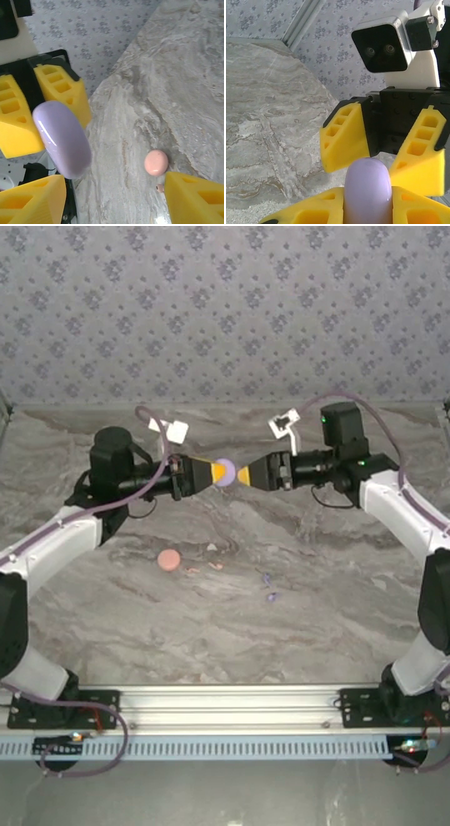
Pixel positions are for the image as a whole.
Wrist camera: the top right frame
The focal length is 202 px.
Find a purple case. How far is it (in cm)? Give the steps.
Position in the image: (367, 192)
Edge pixels: (344, 202), (392, 202)
Apparent span = 392 − 344 = 48 px
True span ≈ 1.8 cm
Depth = focal length × true span / apparent span = 202 × 1.8 / 48 = 7.6 cm
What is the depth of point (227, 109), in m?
0.376
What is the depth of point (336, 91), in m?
0.764
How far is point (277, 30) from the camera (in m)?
0.661
